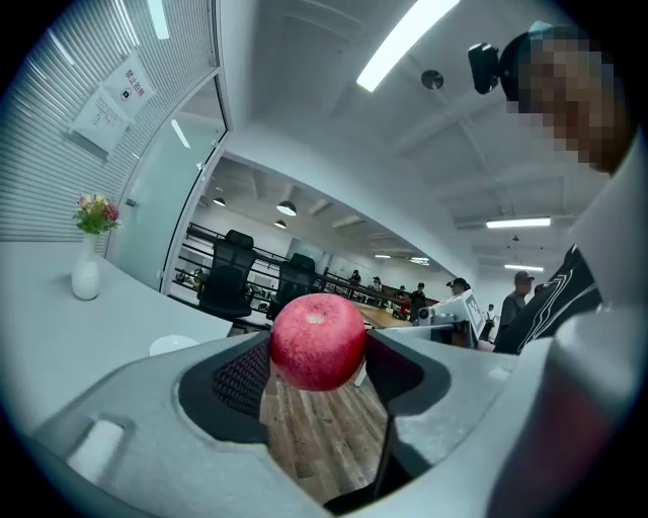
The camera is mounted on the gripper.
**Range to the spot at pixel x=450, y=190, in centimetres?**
279.4 centimetres

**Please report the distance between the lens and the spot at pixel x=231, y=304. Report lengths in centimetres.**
137.2 centimetres

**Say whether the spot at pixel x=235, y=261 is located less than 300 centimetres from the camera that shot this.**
Yes

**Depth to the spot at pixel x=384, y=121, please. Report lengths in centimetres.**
205.5 centimetres

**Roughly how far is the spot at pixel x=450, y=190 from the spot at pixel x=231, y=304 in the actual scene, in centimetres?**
462.3 centimetres

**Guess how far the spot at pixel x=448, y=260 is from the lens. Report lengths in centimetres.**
344.1 centimetres

